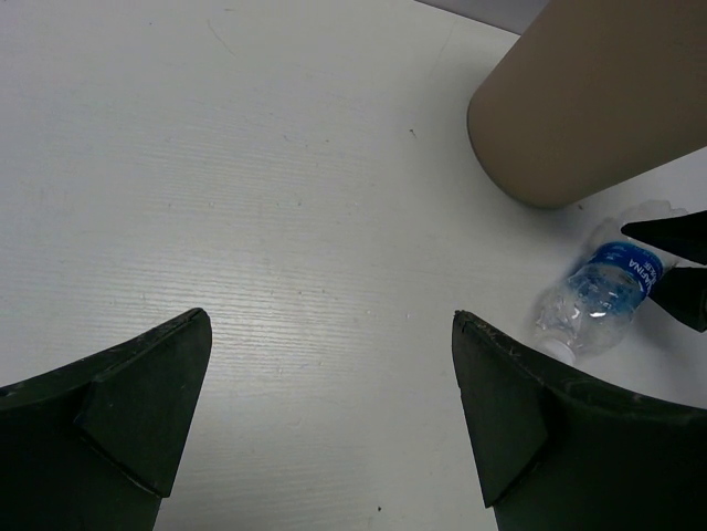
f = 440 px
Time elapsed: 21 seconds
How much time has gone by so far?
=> 21 seconds
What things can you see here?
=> A plastic bottle, dark gripper jaws, a large tan object
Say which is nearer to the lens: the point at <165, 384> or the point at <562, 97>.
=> The point at <165, 384>
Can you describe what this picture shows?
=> A robot gripper's dark jaws are open over a white surface, with a clear plastic bottle with a blue label lying at the right, near another dark gripper and a large tan object.
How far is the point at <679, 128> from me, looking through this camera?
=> 29.5 centimetres
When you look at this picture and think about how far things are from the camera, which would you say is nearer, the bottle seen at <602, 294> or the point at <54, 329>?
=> The point at <54, 329>
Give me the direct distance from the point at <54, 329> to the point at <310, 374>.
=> 16.8 centimetres
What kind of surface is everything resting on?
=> A white, slightly marked tabletop
